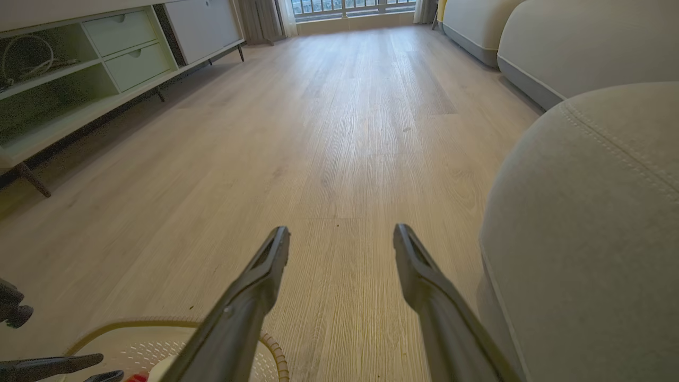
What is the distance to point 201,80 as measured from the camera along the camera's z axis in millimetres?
2014

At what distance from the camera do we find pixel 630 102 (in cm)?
21.9

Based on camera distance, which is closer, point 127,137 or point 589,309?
point 589,309

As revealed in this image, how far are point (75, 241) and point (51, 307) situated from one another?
23.1 centimetres

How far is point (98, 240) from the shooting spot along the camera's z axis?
0.709 m

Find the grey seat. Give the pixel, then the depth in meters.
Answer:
[583, 212], 0.205 meters

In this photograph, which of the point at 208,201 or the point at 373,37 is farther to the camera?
the point at 373,37

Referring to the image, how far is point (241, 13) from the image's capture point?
2897 millimetres

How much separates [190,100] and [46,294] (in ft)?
4.451

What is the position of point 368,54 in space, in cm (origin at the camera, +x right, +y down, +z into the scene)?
(23.1, -107.5, 205.1)

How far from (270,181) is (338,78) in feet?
3.530

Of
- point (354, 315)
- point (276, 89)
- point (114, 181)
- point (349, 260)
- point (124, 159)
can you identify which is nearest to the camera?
point (354, 315)

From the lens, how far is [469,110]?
1059mm

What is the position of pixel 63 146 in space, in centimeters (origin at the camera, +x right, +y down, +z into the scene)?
(-142.0, -23.3, 129.0)

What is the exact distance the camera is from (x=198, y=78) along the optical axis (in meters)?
2.085

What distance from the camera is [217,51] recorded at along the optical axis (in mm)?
1883

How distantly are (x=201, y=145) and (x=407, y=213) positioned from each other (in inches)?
35.97

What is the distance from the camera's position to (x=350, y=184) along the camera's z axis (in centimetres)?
76.8
